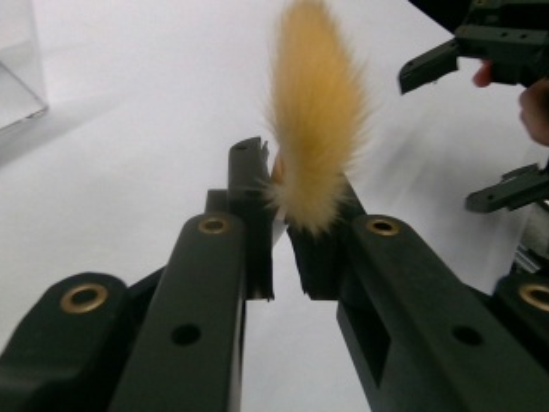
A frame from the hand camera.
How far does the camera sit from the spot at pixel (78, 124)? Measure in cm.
About 23 centimetres
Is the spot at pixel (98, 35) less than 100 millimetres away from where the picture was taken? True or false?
False
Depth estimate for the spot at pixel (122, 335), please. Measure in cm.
About 6 centimetres
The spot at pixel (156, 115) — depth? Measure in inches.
About 10 inches
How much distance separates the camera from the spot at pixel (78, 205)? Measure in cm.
About 20 centimetres
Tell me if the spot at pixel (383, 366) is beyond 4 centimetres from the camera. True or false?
True
